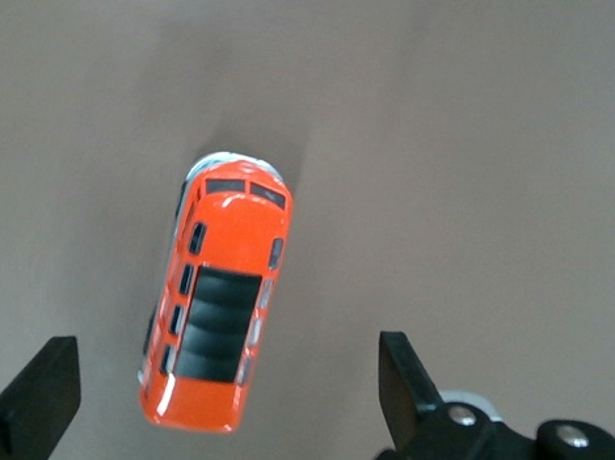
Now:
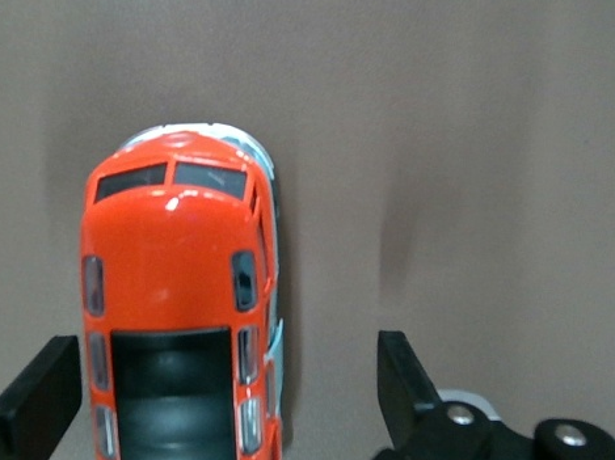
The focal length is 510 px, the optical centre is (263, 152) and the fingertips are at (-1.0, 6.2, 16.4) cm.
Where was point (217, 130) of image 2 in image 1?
[261, 164]
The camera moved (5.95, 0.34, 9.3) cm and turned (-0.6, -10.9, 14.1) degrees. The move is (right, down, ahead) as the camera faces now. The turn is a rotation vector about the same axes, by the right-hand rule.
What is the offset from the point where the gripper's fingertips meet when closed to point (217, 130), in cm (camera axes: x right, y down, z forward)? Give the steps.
In image 1: (261, 164)
Lens distortion: small
Without the rotation = (261, 164) rotated by (0.6, 10.9, -14.1) degrees = (361, 147)
Parallax in x = 361 - 217 = 144 px
Pixels from centre = 361 - 263 = 98 px
Depth = (focal length * move right - pixels from centre * move ahead) / parallax = (510 * 5.95 - 98 * 9.3) / 144 = (3034.5 - 911.4) / 144 = 2123.1 / 144 = 14.7 cm
Right of the camera = (x - centre x) * depth / focal length = (217 - 263) * 14.7 / 510 = -1.3 cm
Down from the camera = (y - centre y) * depth / focal length = (130 - 152) * 14.7 / 510 = -0.6 cm
From the fingertips = (right, down, depth) - fingertips = (-1.3, -0.6, 14.7) - (-1.0, 6.2, 16.4) = (-0.3, -6.8, -1.7) cm
Between the fingers? no
